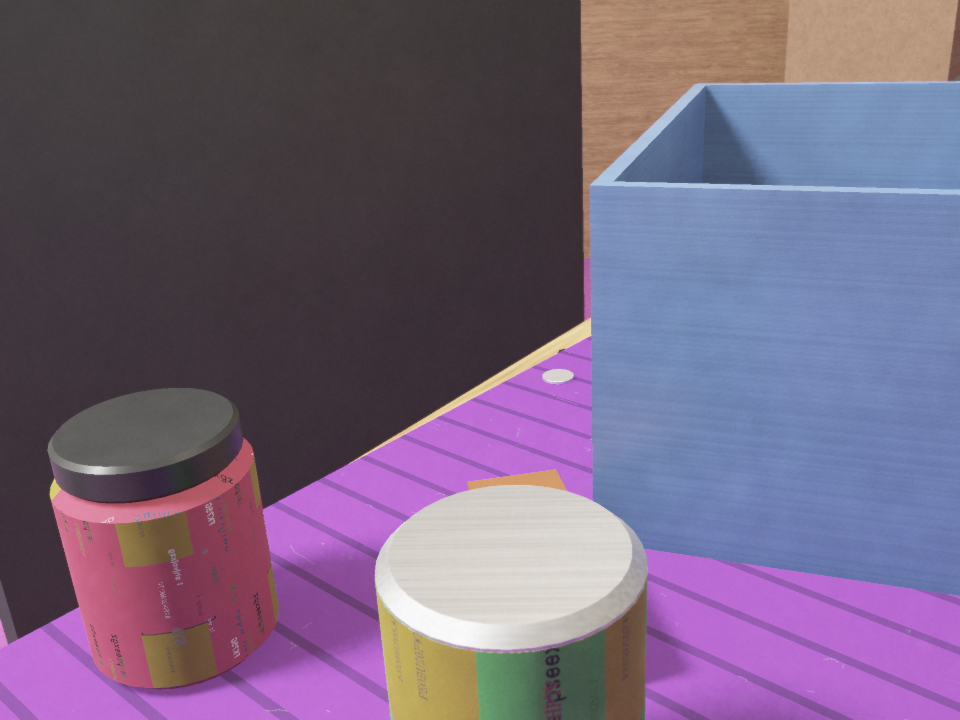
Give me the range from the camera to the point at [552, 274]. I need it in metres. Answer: approx. 1.160 metres
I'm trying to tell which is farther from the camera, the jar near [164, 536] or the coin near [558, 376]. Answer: the coin
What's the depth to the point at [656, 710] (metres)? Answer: approx. 0.353 metres
